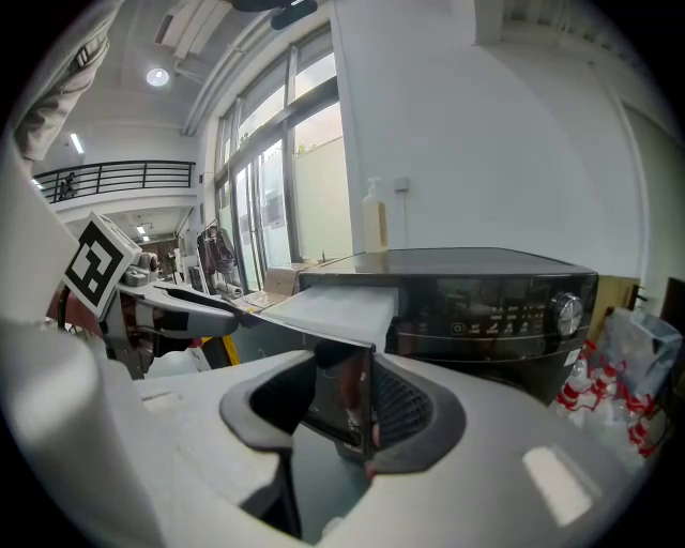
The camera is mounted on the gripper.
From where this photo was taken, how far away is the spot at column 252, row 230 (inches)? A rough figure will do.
87 in
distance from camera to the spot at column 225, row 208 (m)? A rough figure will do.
2.61 m
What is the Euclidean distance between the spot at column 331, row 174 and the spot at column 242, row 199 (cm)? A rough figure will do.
179 cm
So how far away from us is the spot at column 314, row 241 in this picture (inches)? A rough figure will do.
67 in
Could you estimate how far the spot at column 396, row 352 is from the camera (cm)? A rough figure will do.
25 cm
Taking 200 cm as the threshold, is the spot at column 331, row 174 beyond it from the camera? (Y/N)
N
